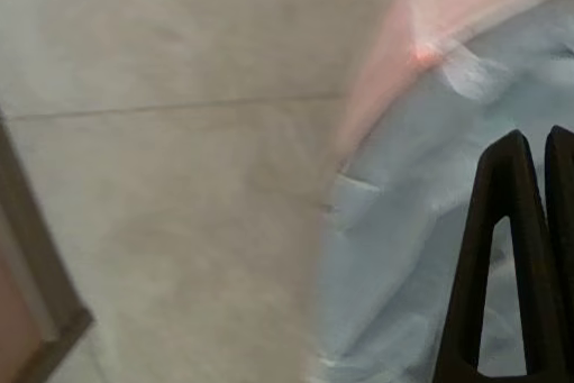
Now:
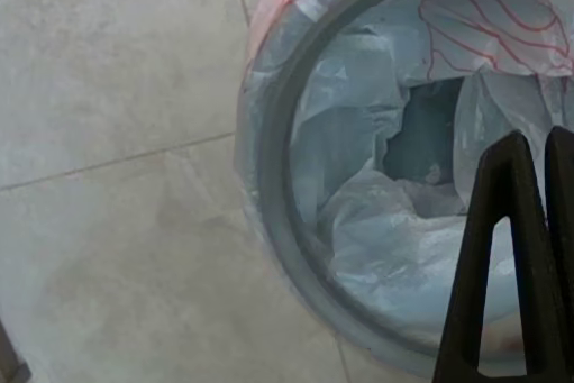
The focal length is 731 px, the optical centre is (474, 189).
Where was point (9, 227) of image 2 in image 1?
[73, 160]
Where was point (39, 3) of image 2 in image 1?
out of view
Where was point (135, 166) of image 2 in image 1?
[224, 114]
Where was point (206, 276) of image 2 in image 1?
[298, 258]
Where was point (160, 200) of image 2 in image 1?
[251, 160]
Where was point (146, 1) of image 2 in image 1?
out of view
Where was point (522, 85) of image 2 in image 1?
out of view
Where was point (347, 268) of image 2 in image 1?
out of view
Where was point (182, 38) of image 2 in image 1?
out of view
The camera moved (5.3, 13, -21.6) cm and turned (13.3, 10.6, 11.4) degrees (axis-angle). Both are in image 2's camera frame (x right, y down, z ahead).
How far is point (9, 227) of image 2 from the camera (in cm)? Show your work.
Match in image 1: (73, 160)
Lens distortion: small
Without the rotation = (73, 160) rotated by (-13.3, -10.6, -11.4) degrees = (-122, 449)
Parallax in y = 449 - 227 = 222 px
Pixels from centre = 449 - 189 = 260 px
Depth = (focal length * move down - pixels from centre * move ahead) / parallax = (731 * 13 - 260 * (-21.6)) / 222 = (9503 - (-5616)) / 222 = 15119 / 222 = 68.1 cm
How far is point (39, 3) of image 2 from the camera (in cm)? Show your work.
Match in image 1: out of view, so can't triangulate
Depth ≈ 64.4 cm
